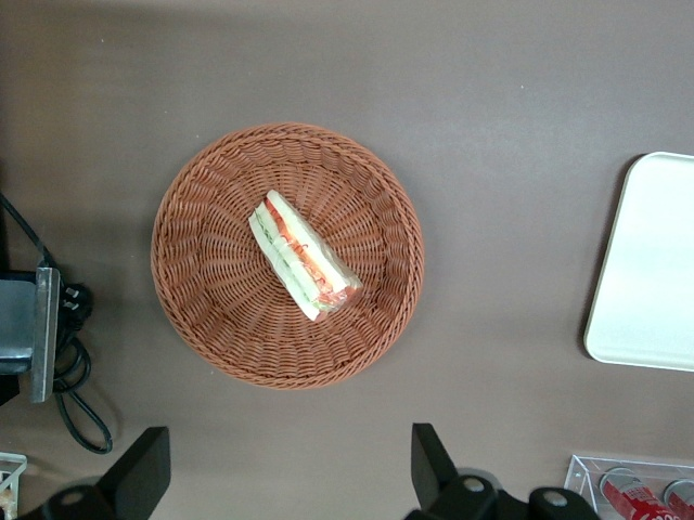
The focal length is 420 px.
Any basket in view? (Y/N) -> Y
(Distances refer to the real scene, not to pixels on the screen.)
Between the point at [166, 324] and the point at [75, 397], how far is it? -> Around 152mm, point to point.
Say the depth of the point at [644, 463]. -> The depth is 582mm.
